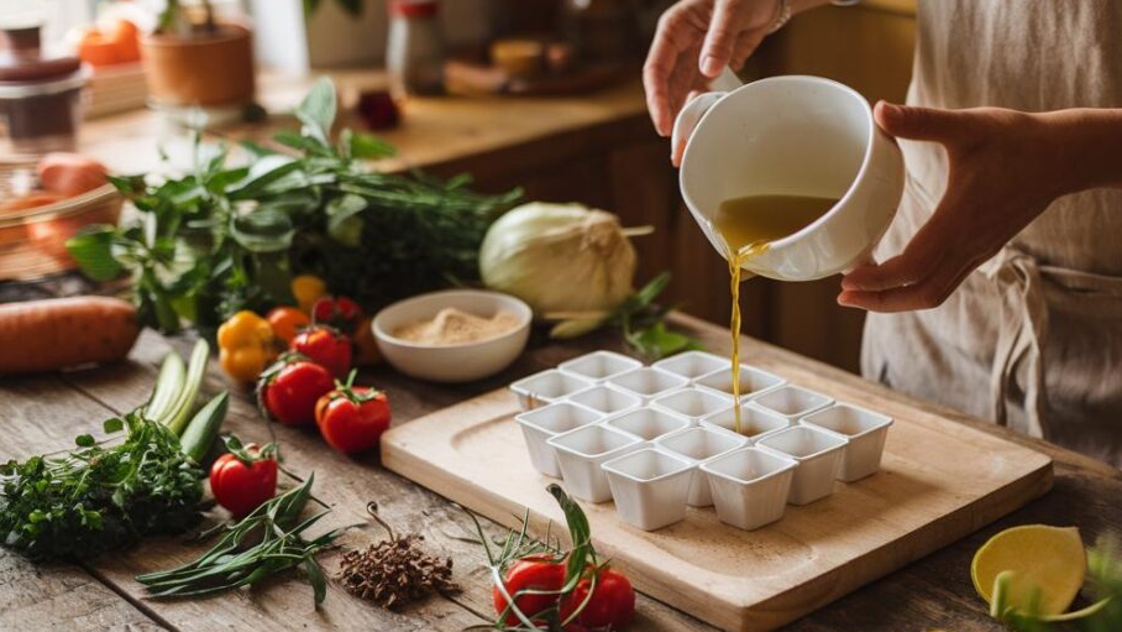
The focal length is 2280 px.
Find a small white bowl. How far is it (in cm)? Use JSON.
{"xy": [451, 353], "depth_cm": 138.0}
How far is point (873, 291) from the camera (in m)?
1.14
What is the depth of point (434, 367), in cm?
139.2
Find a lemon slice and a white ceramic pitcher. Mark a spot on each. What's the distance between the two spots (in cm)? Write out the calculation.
Lemon slice: pixel (1032, 569), depth: about 113.1 cm
White ceramic pitcher: pixel (790, 163), depth: about 123.3 cm
Difference across the image: about 23.9 cm
Depth difference = 123.3 - 113.1 = 10.2 cm
Straight-line distance = sqrt(difference across the image^2 + depth difference^2) = sqrt(23.9^2 + 10.2^2) = 26.0 cm
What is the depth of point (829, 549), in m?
1.16
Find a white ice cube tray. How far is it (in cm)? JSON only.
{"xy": [692, 439], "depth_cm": 122.6}
